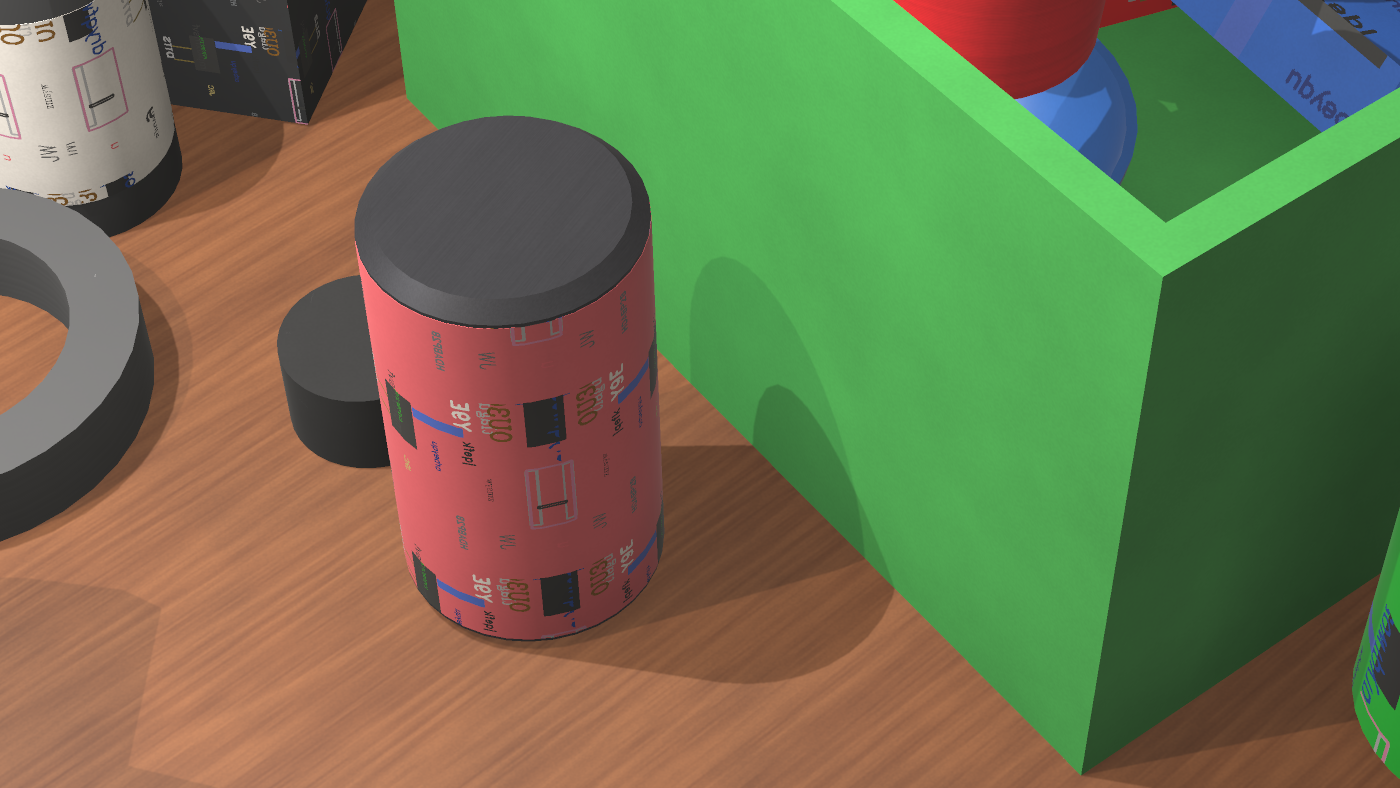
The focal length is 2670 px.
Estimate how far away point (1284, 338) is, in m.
0.554
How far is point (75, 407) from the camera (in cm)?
68.3
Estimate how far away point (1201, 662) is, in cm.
63.5
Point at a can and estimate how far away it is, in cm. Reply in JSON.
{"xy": [517, 372], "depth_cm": 58.3}
